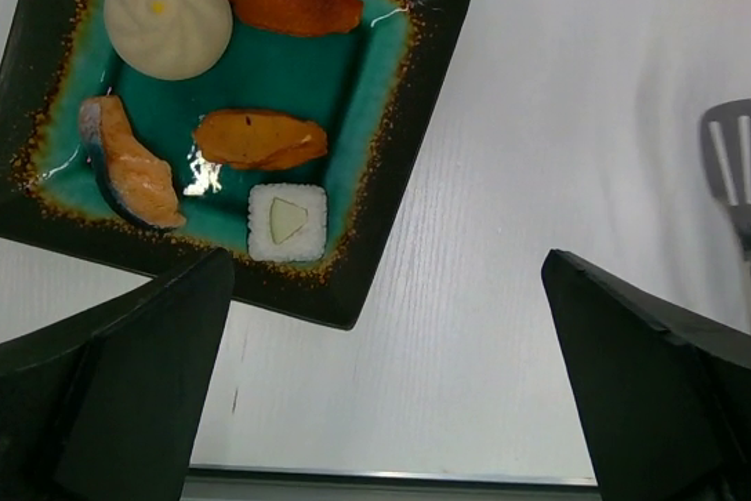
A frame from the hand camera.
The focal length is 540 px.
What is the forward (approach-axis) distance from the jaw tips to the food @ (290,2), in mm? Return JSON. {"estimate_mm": 169}
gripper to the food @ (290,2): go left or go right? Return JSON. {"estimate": "left"}
